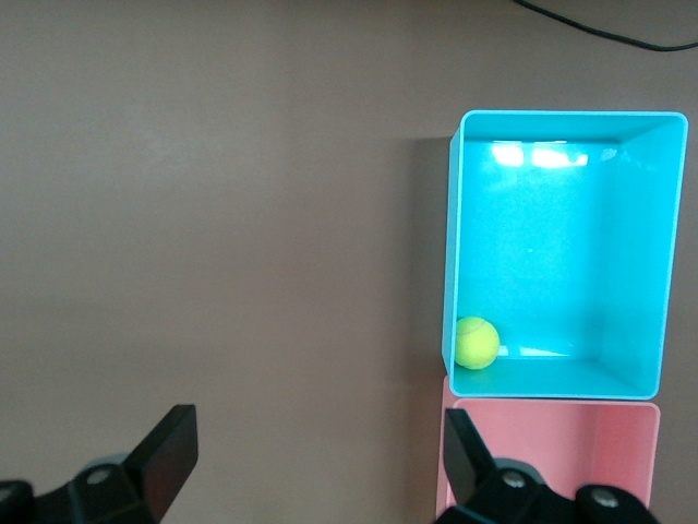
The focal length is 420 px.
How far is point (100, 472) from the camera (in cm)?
10.8
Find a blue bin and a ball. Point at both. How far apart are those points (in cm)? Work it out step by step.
Blue bin: pixel (563, 199), depth ≈ 55.8 cm
Ball: pixel (476, 335), depth ≈ 52.8 cm
Difference across the image ≈ 21.6 cm
Depth difference = 55.8 - 52.8 = 3.0 cm
Straight-line distance = √(difference across the image² + depth difference²) = √(21.6² + 3.0²) = 21.8 cm
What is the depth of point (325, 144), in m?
0.556
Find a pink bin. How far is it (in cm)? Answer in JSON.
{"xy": [580, 442], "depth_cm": 59.9}
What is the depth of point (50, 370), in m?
0.602
